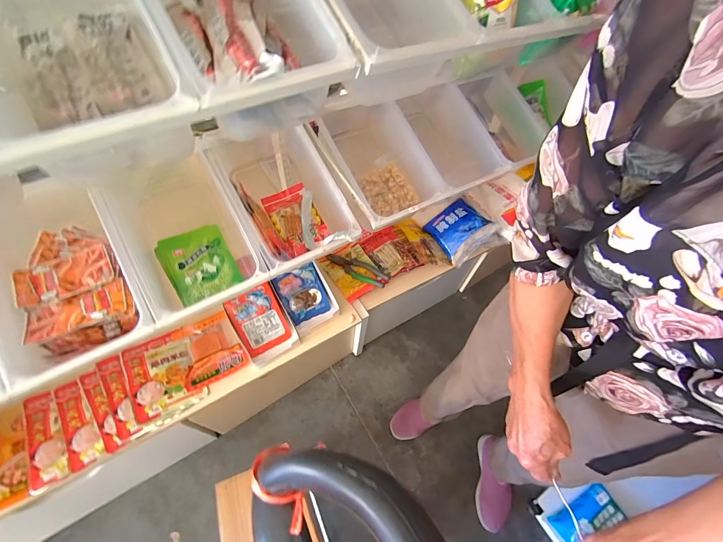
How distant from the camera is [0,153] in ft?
0.935

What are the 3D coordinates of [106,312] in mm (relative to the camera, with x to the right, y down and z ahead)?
(-429, 69, 529)

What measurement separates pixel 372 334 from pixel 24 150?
3.343ft

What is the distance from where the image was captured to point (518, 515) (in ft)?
3.100

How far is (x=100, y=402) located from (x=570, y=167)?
940 millimetres

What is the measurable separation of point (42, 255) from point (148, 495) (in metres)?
0.750

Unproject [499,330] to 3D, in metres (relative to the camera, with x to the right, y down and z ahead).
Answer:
(0.225, 0.096, 0.512)

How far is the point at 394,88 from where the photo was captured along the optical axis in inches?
19.62

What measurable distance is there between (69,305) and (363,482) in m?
0.618

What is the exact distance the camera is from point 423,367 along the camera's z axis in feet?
3.768

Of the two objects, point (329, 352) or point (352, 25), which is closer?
point (352, 25)

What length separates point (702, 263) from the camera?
0.172 m

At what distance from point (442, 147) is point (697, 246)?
0.992m

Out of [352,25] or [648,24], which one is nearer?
[648,24]

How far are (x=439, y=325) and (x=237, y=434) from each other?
799 millimetres

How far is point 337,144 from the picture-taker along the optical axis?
84.8 centimetres

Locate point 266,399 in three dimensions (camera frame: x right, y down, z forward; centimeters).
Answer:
(-30.9, 41.9, 102.4)

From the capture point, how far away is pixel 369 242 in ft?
3.187

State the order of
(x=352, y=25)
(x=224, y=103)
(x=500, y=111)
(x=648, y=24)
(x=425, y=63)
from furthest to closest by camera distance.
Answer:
(x=500, y=111) → (x=425, y=63) → (x=352, y=25) → (x=224, y=103) → (x=648, y=24)

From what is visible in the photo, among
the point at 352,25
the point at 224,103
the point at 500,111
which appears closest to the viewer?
the point at 224,103

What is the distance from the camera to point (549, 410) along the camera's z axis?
1.219 ft

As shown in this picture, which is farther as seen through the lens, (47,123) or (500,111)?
(500,111)

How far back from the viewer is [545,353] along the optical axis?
1.203ft
